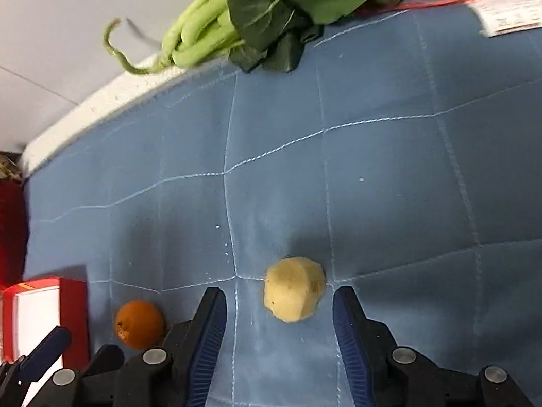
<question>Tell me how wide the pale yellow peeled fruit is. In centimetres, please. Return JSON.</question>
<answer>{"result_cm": 2.9}</answer>
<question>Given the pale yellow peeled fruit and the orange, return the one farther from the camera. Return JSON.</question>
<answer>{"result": "orange"}</answer>
